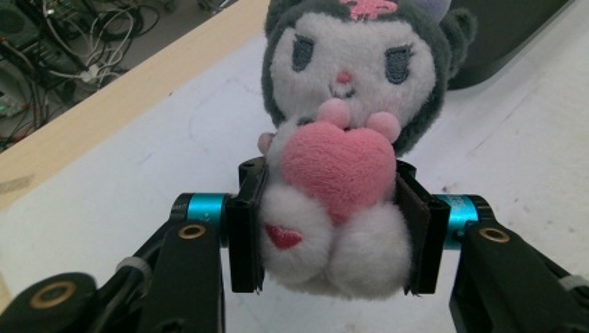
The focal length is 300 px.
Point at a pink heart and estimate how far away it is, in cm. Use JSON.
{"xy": [338, 163], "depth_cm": 6.6}
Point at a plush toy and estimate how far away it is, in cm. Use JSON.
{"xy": [364, 56], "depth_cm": 7.6}
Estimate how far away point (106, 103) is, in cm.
32.0
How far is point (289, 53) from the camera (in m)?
0.083
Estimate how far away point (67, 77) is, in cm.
112.2
